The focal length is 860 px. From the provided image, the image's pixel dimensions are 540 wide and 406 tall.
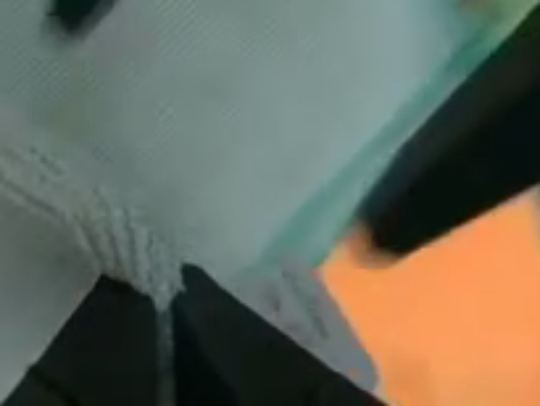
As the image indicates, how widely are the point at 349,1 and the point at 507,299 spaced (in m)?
0.16

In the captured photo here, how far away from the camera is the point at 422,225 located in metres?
0.10

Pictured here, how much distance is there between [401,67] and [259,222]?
0.08 meters

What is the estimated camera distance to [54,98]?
222mm

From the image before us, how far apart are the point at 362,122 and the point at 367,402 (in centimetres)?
24.0

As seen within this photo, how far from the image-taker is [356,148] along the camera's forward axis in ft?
1.02

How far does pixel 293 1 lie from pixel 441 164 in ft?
0.61

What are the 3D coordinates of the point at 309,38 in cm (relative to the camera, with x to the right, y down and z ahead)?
(1.1, -5.4, 28.5)

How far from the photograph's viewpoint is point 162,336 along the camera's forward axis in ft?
0.29

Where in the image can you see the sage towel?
(125, 238)

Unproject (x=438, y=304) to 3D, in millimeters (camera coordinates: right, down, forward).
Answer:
(63, 39, 360)

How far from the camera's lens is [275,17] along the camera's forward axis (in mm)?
275

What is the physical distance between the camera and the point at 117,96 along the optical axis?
237 mm

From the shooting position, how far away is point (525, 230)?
1.290ft

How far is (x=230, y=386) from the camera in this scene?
7.5 cm
